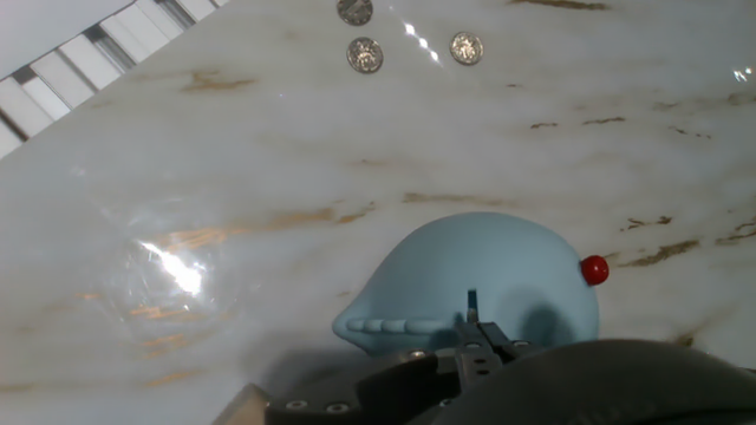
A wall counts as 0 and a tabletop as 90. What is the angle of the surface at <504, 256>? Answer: approximately 56 deg
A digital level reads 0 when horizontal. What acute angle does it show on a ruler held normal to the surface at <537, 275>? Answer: approximately 75 deg
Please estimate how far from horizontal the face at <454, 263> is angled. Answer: approximately 51 deg
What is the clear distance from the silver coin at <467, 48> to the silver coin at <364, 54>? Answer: approximately 51 mm
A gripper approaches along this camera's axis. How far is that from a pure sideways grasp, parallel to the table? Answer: approximately 71 deg
